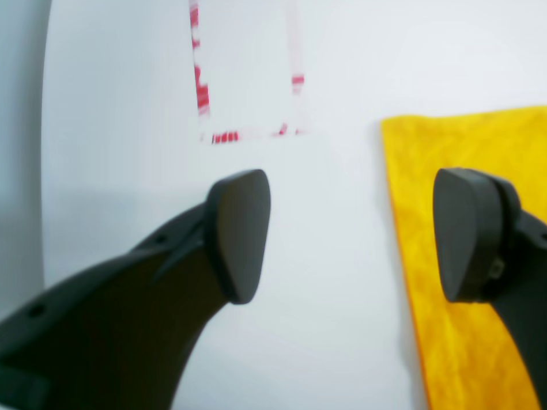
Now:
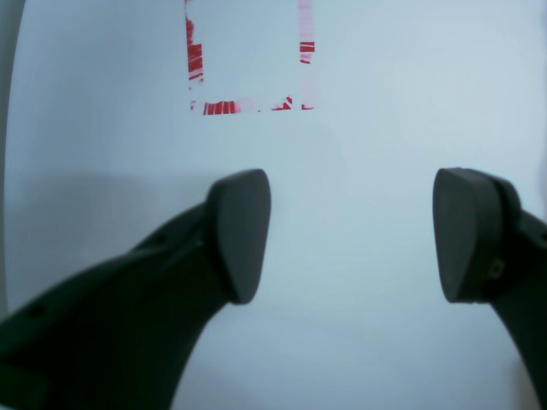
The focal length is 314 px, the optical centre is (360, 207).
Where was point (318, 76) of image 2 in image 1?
[308, 104]
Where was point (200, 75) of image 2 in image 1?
[207, 111]
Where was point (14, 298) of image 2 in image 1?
hidden
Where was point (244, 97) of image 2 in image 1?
[245, 126]
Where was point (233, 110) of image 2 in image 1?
[236, 138]
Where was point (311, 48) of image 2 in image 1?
[301, 79]
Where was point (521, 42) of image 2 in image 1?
[487, 66]
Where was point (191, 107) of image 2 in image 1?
[201, 139]
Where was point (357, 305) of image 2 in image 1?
[347, 307]
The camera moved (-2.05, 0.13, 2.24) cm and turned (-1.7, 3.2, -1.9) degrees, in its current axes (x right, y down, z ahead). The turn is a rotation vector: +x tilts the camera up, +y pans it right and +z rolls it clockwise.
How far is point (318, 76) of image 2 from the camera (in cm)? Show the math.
Same point in image 1: (308, 104)
Lens distortion: small
Without the rotation = (308, 104) rotated by (1.7, -3.2, 1.9) degrees = (293, 90)
Disparity in x = 293 − 318 = -25 px
Pixels from centre = 293 − 360 = -67 px
Depth = (focal length × move right − pixels from centre × move ahead) ÷ disparity = (314 × (-2.05) − (-67) × 2.24) ÷ (-25) = (-643.7 − (-150.08)) ÷ (-25) = -493.62 ÷ (-25) = 19.7 cm
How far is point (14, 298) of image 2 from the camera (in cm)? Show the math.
Same point in image 1: hidden, so can't triangulate
Depth ≈ 22.1 cm
